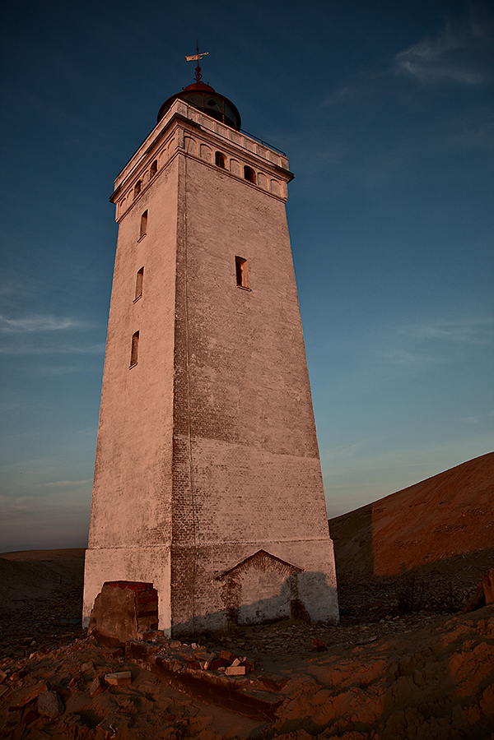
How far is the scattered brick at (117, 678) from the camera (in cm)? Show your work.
Endpoints: (104, 680), (131, 675)
True span ≈ 41.2 cm
Apparent span = √((131 - 104)² + (680 - 675)²) = 27 px
Focal length ≈ 440 px
Distance = focal length × true span / apparent span = 440 × 41.2 / 27 = 671.4 cm
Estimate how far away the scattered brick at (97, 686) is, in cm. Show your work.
Endpoints: (88, 691), (103, 682)
True span ≈ 25.0 cm
Apparent span = √((103 - 88)² + (691 - 682)²) = 17 px
Distance = focal length × true span / apparent span = 440 × 25.0 / 17 = 647.1 cm
